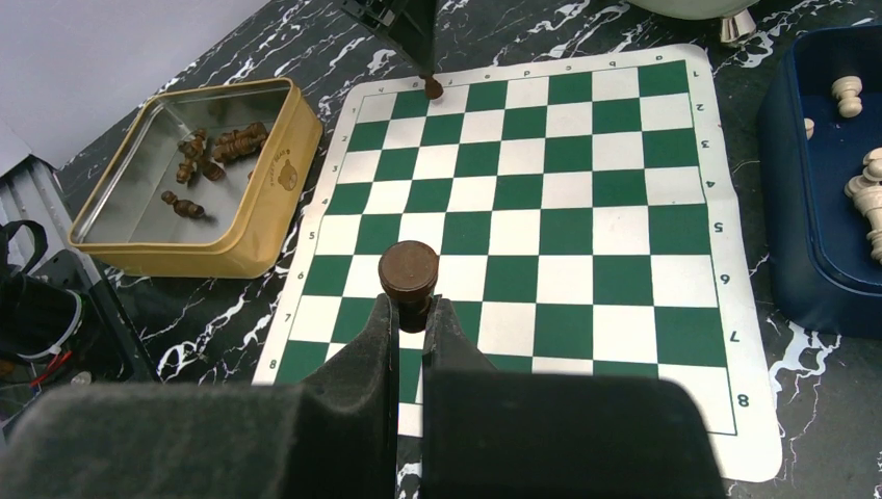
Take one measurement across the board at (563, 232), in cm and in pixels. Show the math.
Actual size ≈ 34.2 cm
Endpoints: (317, 183), (747, 269)
Apparent size = √((747 − 317)² + (269 − 183)²) = 439 px
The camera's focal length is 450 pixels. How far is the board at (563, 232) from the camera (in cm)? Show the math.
Distance = focal length × actual size ÷ apparent size = 450 × 34.2 ÷ 439 = 35.1 cm
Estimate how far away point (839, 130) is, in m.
0.305
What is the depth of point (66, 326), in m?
0.392
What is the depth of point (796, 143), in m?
0.255
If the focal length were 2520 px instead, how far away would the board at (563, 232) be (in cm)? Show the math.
Distance = focal length × actual size ÷ apparent size = 2520 × 34.2 ÷ 439 = 196.3 cm
